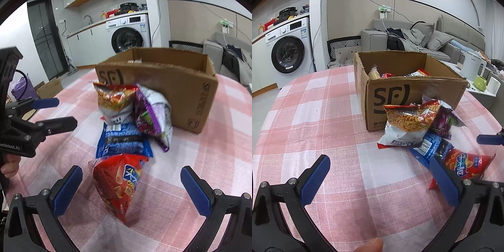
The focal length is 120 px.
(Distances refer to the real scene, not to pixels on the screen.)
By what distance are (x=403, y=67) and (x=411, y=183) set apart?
1.124 ft

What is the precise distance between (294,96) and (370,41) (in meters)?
1.357

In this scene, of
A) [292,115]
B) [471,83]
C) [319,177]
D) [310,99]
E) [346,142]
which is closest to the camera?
[319,177]

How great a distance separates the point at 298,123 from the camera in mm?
284

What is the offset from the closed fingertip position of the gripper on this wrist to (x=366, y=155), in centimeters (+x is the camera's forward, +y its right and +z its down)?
(10.2, -2.5, 2.8)

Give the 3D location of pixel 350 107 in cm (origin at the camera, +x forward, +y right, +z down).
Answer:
(33.1, -7.9, -5.1)

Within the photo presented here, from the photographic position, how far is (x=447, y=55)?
5.947 ft

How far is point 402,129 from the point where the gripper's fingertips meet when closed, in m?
0.077

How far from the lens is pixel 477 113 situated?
314 mm

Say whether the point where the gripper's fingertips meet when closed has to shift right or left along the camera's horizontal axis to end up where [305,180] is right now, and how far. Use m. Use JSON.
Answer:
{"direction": "left", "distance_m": 0.056}

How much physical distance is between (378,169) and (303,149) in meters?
0.175

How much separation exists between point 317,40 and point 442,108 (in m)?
1.880

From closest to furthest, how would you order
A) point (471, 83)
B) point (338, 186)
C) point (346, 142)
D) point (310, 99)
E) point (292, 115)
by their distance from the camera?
point (338, 186) < point (346, 142) < point (292, 115) < point (310, 99) < point (471, 83)

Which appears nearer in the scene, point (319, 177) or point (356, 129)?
point (319, 177)

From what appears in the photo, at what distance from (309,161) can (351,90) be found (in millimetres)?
270

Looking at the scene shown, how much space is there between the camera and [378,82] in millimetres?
181

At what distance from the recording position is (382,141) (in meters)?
0.244

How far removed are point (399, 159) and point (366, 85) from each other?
149 mm

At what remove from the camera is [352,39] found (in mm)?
2016

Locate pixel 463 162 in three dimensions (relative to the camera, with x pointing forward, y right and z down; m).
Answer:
(0.150, 0.137, 0.060)

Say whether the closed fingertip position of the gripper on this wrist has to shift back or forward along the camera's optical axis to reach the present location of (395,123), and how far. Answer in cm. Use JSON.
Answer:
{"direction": "forward", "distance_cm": 6.5}

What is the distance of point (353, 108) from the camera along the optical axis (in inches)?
13.00

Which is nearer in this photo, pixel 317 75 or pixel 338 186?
pixel 338 186

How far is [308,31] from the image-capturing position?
1.047 m

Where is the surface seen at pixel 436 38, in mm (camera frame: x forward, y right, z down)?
(1749, 1210, -1809)

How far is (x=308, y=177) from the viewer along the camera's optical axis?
0.073 metres

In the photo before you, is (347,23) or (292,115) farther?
(347,23)
